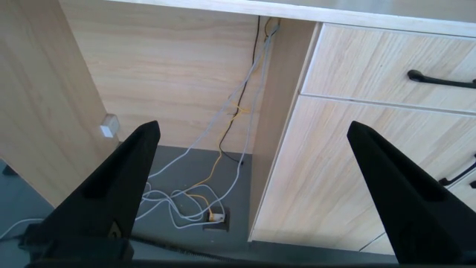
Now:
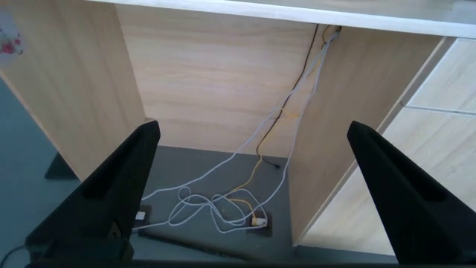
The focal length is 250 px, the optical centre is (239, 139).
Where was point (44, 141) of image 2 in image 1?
hidden
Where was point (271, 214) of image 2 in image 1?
[229, 210]
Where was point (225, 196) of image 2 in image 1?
[185, 192]
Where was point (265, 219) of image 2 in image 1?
[222, 215]
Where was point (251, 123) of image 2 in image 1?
[211, 118]
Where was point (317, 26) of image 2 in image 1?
[259, 19]
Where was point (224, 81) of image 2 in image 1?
[178, 76]
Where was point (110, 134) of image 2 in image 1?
[57, 128]
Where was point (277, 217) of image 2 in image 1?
[236, 212]
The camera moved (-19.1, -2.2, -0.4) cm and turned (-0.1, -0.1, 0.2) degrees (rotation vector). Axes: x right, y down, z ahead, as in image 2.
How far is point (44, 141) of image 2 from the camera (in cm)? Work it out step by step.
Match in image 1: hidden, so can't triangulate
Depth by eye: about 134.3 cm
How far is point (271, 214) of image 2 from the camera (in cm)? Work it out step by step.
Match in image 1: (229, 210)
Lens distortion: small
With the camera's turn undone = (229, 210) rotated by (0.1, 0.1, -0.2) degrees = (230, 210)
Shift in x = 230 - 271 = -41 px
Pixels from centre = 230 - 239 = -9 px
Depth = (focal length * move right - pixels from centre * move ahead) / shift = (250 * (-19.1) - (-9) * (-0.4)) / (-41) = (-4775 - 3.6) / (-41) = -4778.6 / (-41) = 116.6 cm
